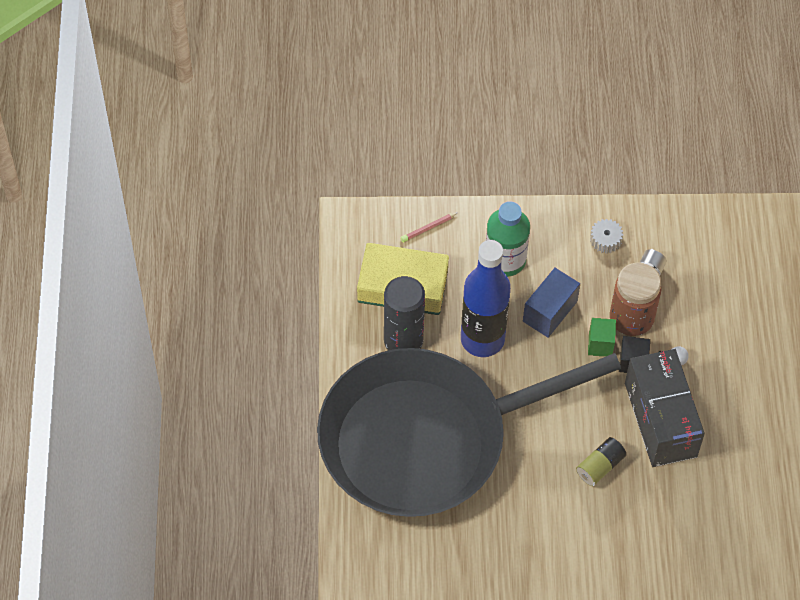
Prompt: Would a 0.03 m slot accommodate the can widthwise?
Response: no

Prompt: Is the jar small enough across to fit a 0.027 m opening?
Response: no

